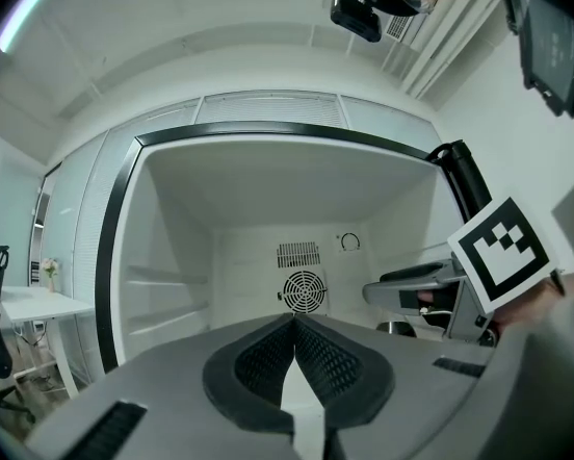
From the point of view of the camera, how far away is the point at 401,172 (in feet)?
0.573

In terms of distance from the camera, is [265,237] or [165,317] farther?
[265,237]

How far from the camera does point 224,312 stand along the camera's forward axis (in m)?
0.266

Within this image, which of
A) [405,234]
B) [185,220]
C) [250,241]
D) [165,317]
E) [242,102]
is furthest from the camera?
[242,102]

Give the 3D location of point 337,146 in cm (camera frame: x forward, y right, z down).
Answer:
(14.0, 4.9, -8.3)

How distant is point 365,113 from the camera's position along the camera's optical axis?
1.003 metres

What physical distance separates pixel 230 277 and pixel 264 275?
67 mm

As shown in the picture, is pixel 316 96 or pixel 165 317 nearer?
pixel 165 317

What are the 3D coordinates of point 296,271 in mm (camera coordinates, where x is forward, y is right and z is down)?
(305, 19, 82)

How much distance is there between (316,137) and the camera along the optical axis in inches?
5.40

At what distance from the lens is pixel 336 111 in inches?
38.80

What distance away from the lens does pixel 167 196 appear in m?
0.156

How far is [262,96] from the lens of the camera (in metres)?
0.990

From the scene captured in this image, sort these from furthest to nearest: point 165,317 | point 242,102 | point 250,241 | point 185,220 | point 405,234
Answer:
point 242,102 > point 250,241 > point 405,234 > point 185,220 > point 165,317

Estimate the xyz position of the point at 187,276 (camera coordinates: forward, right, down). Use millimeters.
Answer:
(196, -140, 65)

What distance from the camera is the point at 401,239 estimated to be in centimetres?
24.8

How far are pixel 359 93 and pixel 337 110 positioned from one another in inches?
15.70

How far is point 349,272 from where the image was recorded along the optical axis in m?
0.320

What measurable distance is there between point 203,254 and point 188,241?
52 millimetres

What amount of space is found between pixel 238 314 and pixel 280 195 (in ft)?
0.757

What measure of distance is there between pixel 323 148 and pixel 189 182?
15.1 cm

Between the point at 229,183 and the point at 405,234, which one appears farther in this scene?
the point at 405,234

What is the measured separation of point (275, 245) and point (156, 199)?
22.1 cm
